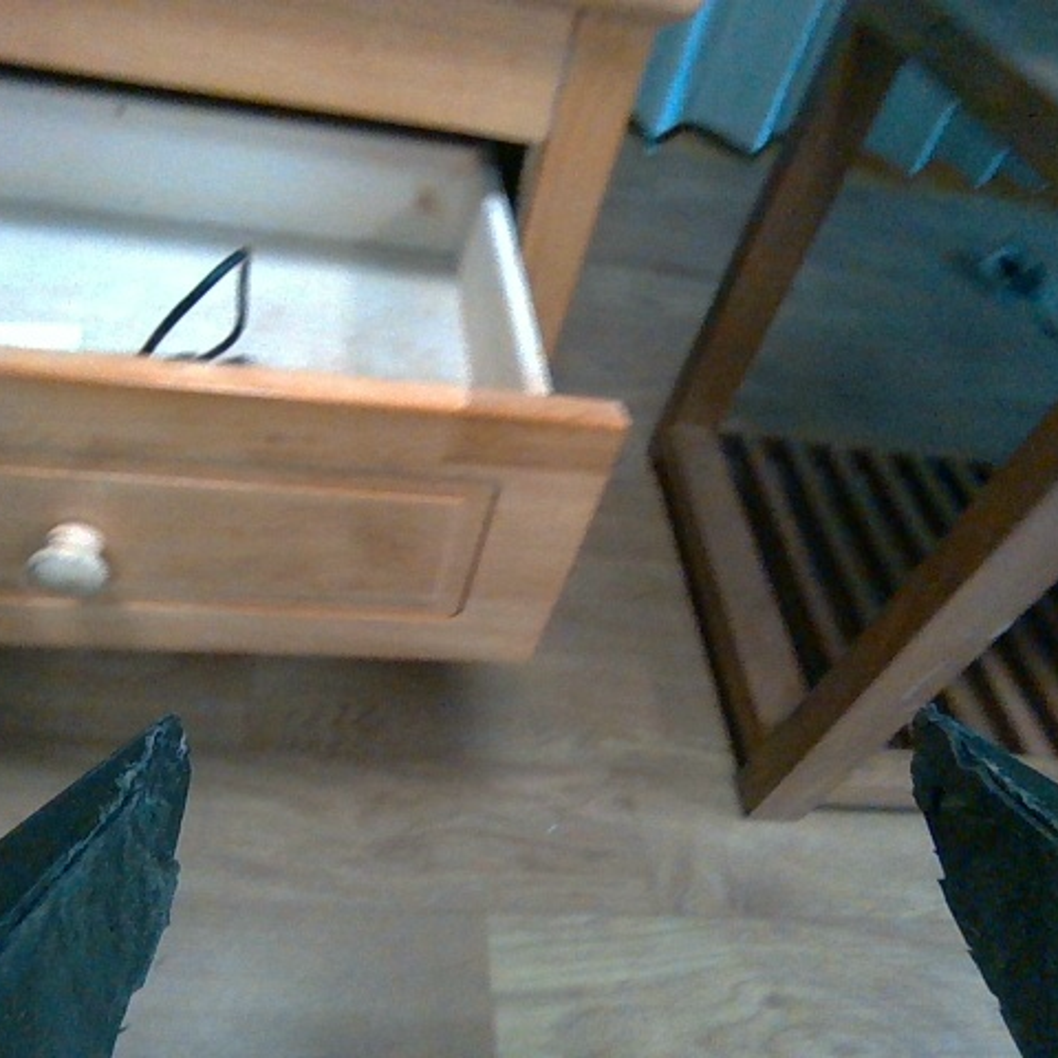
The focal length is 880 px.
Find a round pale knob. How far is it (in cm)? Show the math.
Pixel: (69, 563)
Edges: (68, 523), (68, 591)
Apparent size = 591 - 523 = 68 px
Actual size: about 2.3 cm
Distance = focal length * actual size / apparent size = 880 * 2.3 / 68 = 29.8 cm
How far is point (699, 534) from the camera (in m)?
0.77
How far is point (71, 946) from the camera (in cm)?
7.4
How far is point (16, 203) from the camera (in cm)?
47.9
